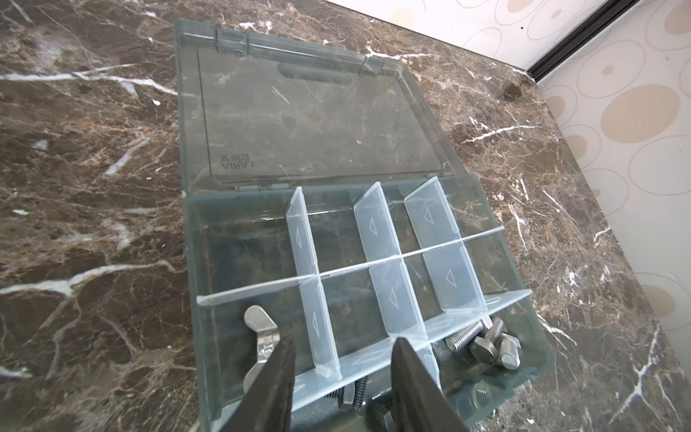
> Tell me the distance from the camera to the spot at pixel (320, 30).
approx. 34.7 centimetres
> Of the two, the spot at pixel (266, 101) and the spot at pixel (358, 324), which one is farther back?
the spot at pixel (266, 101)
> what is distance between the spot at pixel (320, 30) and the spot at pixel (483, 339)
approx. 41.8 centimetres
